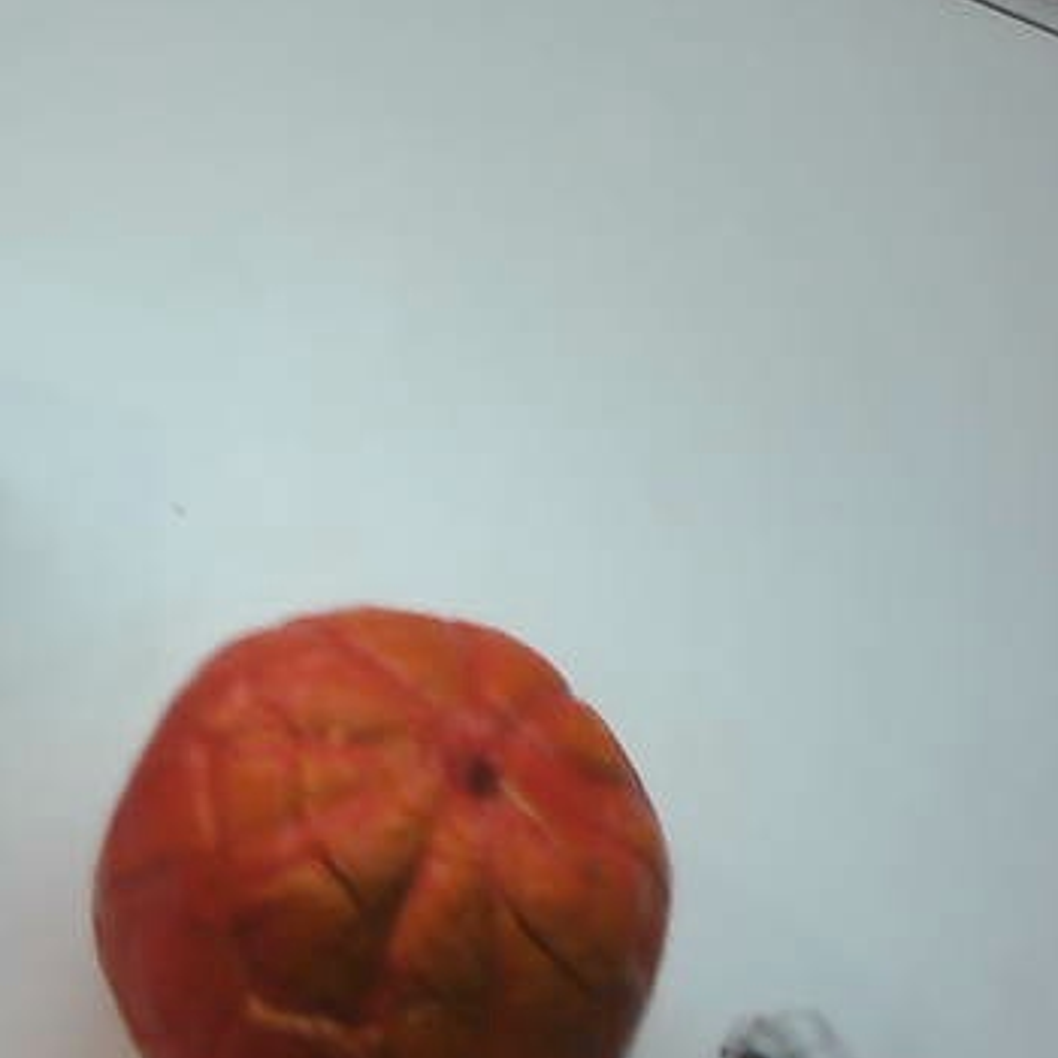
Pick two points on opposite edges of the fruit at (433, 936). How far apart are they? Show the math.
Real size ≈ 6.4 cm
Edge pixels: (128, 784), (631, 1035)
Apparent size = √((631 − 128)² + (1035 − 784)²) = 562 px
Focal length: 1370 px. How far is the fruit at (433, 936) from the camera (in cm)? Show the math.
Distance from the camera = focal length × real size ÷ apparent size = 1370 × 6.4 ÷ 562 = 15.6 cm
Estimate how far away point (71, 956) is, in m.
0.207
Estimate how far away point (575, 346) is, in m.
0.278
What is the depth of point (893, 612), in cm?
25.1
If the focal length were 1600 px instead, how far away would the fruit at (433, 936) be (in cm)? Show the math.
Distance from the camera = focal length × real size ÷ apparent size = 1600 × 6.4 ÷ 562 = 18.2 cm
